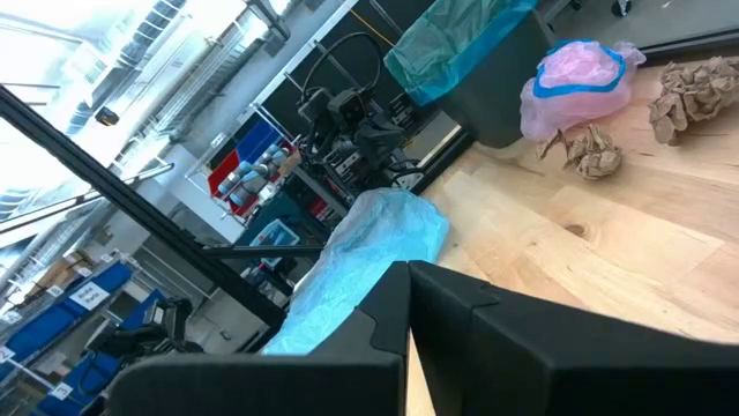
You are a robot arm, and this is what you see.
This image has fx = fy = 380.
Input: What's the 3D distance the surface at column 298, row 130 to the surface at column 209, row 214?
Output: Approx. 6.0 ft.
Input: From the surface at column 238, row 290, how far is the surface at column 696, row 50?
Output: Approx. 2.7 ft.
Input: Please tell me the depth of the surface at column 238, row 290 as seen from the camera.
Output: Approx. 2.6 ft.
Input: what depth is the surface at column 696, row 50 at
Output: Approx. 1.3 ft.
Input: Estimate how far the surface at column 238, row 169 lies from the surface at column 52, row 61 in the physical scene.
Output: Approx. 7.6 ft.
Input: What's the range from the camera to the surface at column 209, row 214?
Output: Approx. 16.9 ft.
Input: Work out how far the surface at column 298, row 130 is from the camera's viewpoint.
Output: Approx. 14.7 ft.
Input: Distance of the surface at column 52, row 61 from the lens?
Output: Approx. 11.1 ft.
